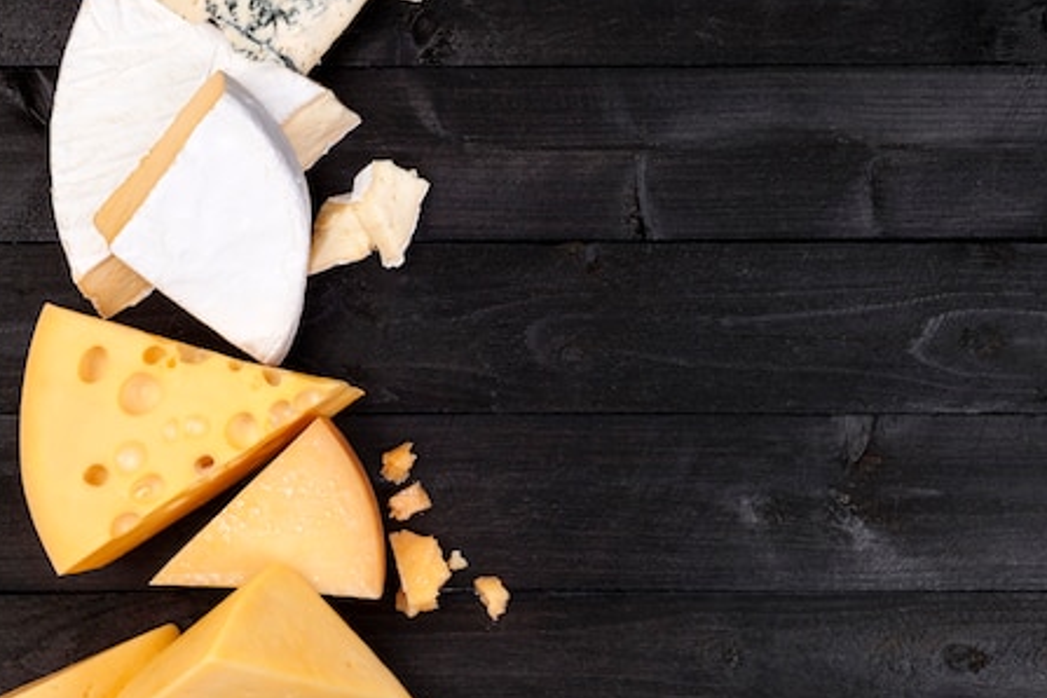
Query: At what distance from the camera does the yellow cheese wedge with holes seen at (x=144, y=432) appear? Reply in plain English.
Result: The depth is 0.860 m.
Query: Estimate, in the real 3D scene, the distance from the yellow cheese wedge with holes seen at (x=144, y=432) to pixel (x=167, y=539). Reply in plain English.
Result: Roughly 0.058 m.
Query: Work out how far pixel (x=586, y=570) is from the camera's viewpoint. Reply in plain English.
Result: Estimated at 0.890 m.
